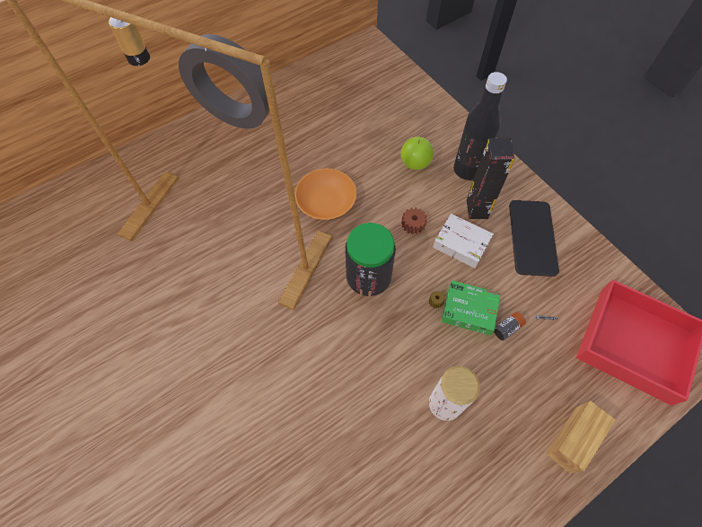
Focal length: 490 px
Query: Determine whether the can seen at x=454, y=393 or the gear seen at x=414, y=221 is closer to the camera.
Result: the can
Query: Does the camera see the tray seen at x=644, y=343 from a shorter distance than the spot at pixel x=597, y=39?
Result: yep
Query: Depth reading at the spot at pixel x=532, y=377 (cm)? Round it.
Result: 80 cm
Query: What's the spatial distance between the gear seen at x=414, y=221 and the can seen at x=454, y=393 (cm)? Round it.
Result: 36 cm
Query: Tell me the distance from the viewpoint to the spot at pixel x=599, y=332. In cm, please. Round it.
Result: 83 cm
